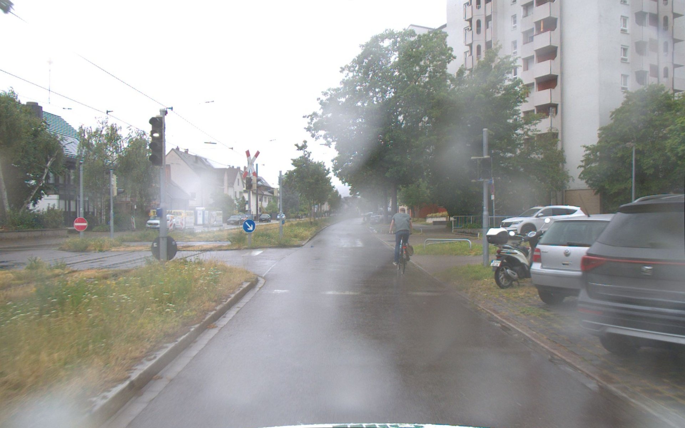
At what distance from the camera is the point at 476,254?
20.3 metres

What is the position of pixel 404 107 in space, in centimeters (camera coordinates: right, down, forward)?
(415, -729, 4283)

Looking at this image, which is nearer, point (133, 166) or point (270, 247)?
point (270, 247)

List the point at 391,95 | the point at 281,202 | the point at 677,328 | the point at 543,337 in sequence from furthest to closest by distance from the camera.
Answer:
the point at 391,95
the point at 281,202
the point at 543,337
the point at 677,328

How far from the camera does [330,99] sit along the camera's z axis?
42.2m

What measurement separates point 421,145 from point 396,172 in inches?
127

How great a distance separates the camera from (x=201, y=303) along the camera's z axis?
8827mm

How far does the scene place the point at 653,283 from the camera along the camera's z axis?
5235 millimetres

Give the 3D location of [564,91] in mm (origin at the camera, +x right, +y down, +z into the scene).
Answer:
(20996, -11003, 55924)

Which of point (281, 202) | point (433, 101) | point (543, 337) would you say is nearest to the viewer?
point (543, 337)

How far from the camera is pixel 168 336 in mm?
6646

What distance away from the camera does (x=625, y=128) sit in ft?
156

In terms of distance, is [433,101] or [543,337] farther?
[433,101]

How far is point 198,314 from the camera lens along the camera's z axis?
8043 mm

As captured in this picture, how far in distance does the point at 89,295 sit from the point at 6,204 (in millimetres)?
39208

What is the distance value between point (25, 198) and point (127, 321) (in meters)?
39.2

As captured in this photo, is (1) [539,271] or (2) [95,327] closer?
(2) [95,327]

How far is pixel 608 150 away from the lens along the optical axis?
49.4m

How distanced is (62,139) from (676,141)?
37922 mm

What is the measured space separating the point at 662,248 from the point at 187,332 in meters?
5.16

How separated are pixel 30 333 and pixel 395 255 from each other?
967cm

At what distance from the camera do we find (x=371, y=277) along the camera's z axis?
14556 millimetres

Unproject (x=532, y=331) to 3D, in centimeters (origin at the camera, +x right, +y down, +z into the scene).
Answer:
(247, 154, 770)
